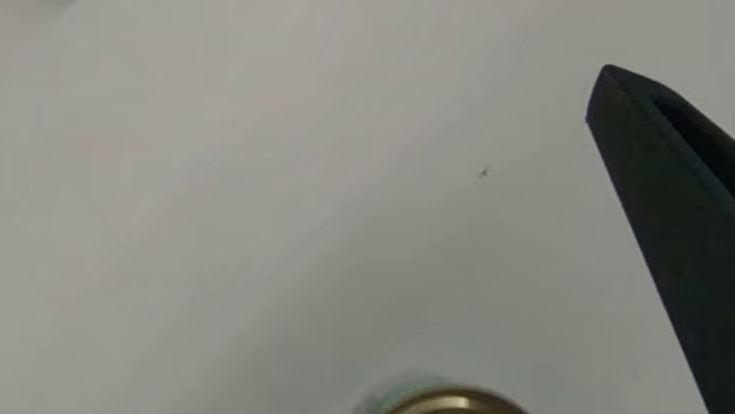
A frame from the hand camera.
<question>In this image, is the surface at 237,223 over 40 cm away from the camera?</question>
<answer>no</answer>
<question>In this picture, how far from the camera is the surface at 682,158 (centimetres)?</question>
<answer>~10.4 cm</answer>
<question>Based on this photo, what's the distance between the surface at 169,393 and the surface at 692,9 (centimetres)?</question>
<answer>~23.2 cm</answer>
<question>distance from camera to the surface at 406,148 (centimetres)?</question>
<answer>~31.0 cm</answer>
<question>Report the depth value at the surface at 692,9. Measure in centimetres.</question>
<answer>~32.6 cm</answer>
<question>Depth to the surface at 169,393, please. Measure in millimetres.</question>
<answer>~294 mm</answer>
